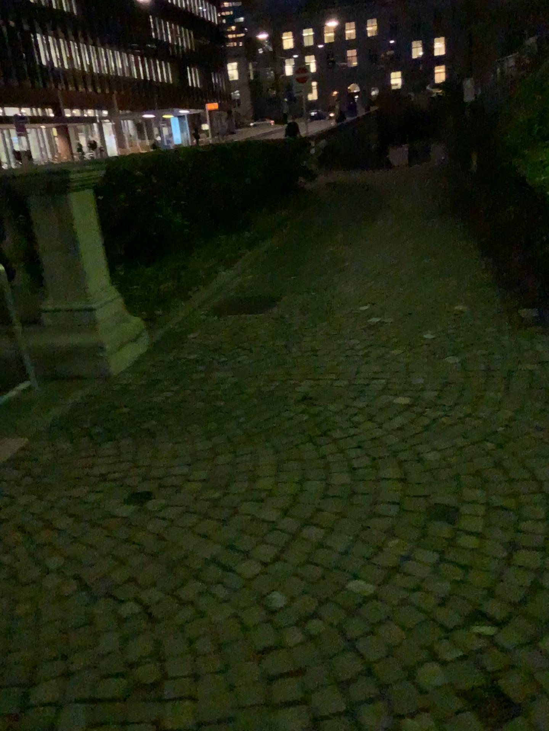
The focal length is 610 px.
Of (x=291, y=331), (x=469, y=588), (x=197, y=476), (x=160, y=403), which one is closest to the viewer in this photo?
(x=469, y=588)

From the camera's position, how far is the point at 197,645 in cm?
185

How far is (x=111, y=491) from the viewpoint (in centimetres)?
283

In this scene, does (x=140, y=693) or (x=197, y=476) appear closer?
(x=140, y=693)

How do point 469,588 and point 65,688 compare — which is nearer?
point 65,688

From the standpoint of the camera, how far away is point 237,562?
2205mm

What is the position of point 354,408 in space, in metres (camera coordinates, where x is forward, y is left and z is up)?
(3.31, -0.44, -0.28)

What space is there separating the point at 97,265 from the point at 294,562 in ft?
9.47

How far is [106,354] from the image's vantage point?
436 centimetres

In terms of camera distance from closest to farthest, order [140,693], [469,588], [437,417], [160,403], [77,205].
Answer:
[140,693] → [469,588] → [437,417] → [160,403] → [77,205]

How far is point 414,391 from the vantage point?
3438 mm

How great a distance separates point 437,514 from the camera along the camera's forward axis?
2.35 meters

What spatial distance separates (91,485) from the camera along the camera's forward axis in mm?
2896

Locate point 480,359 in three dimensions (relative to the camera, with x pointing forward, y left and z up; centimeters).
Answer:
(377, -129, -1)

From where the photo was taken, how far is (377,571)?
6.79ft

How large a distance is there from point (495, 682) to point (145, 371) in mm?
3162

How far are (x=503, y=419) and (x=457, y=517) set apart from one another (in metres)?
0.86

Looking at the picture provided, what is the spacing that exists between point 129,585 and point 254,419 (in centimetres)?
133

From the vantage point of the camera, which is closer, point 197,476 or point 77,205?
point 197,476

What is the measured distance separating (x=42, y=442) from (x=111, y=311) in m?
1.34

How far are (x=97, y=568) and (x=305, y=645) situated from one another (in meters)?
0.90

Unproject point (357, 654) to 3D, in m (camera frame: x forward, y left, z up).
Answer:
(1.75, -0.24, -0.86)

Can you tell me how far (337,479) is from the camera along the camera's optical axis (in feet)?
8.71
